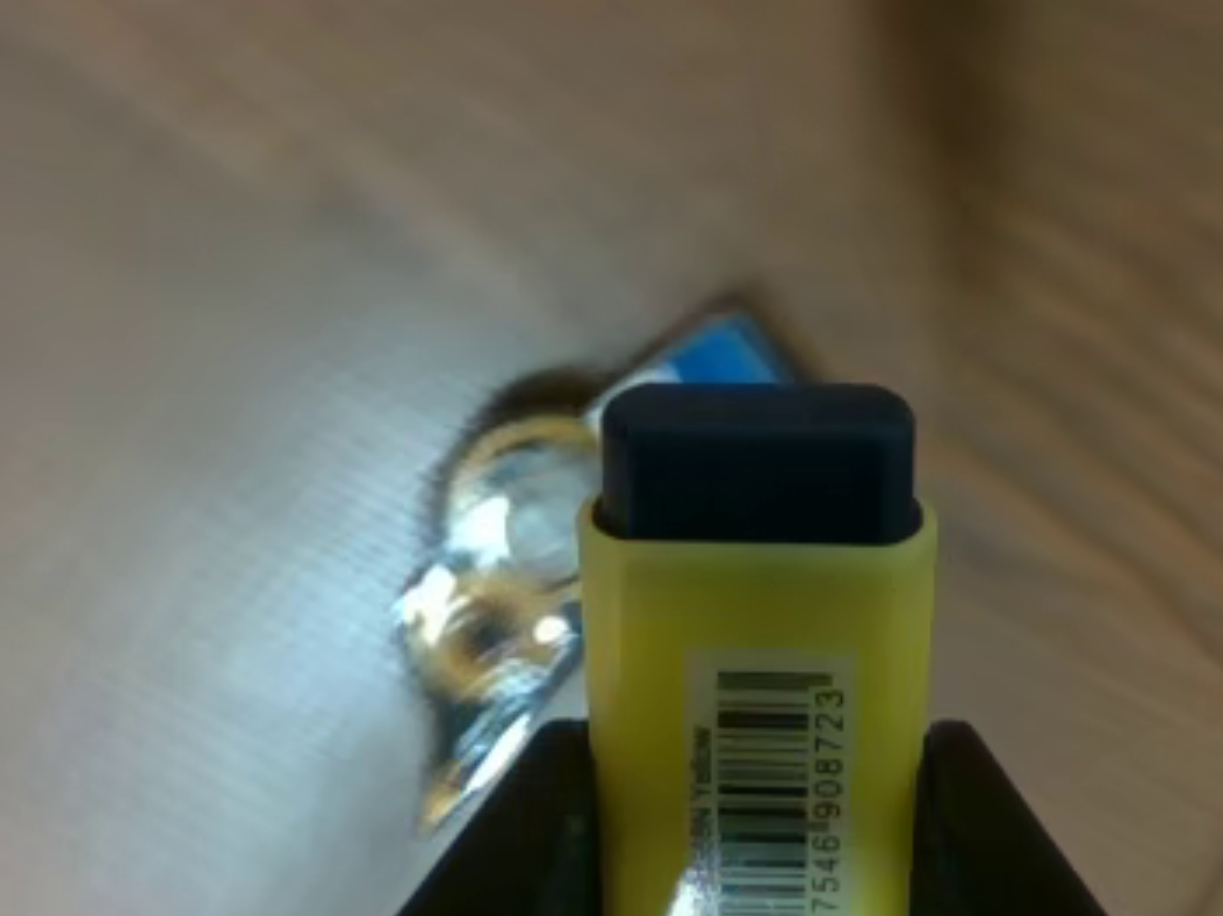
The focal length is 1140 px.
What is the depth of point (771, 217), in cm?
22.4
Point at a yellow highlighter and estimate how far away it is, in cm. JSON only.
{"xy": [757, 524], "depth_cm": 7.8}
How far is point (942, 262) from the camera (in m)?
0.226
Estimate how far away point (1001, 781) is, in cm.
8.1
